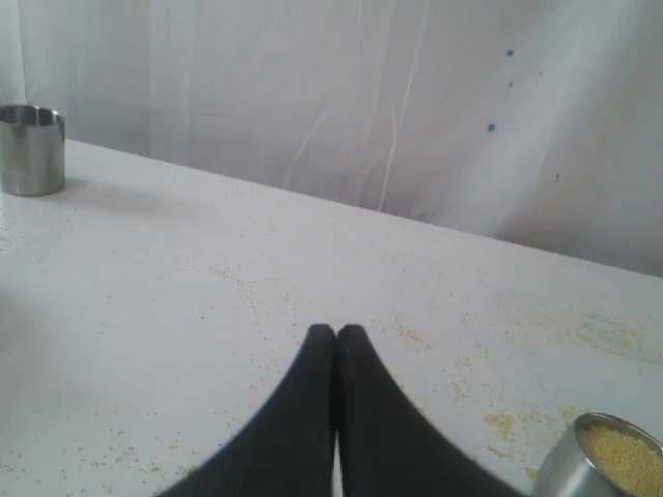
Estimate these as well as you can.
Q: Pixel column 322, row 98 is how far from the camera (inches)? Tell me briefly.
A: The camera sees pixel column 322, row 98 at a depth of 28.6 inches.
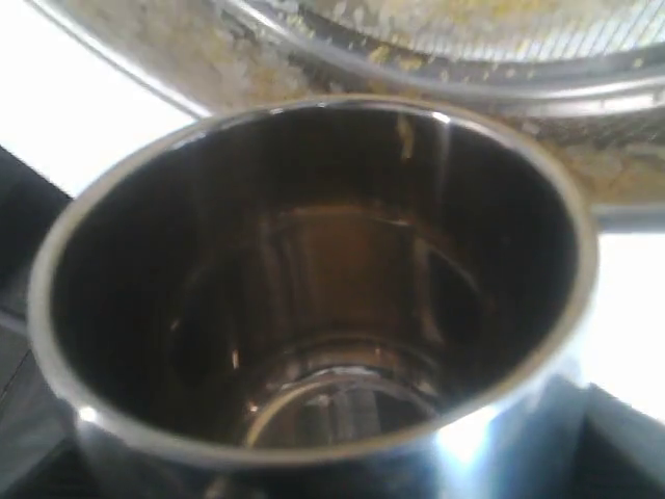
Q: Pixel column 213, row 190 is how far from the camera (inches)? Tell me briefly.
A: The camera sees pixel column 213, row 190 at a depth of 4.5 inches.
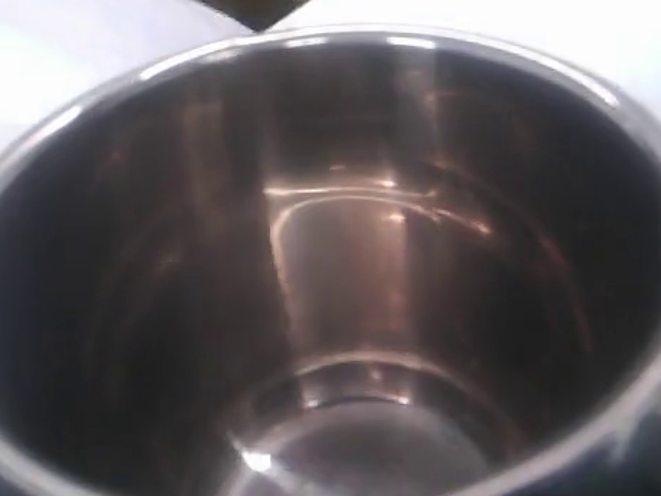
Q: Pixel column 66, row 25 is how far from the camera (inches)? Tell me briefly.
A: The camera sees pixel column 66, row 25 at a depth of 26.6 inches.
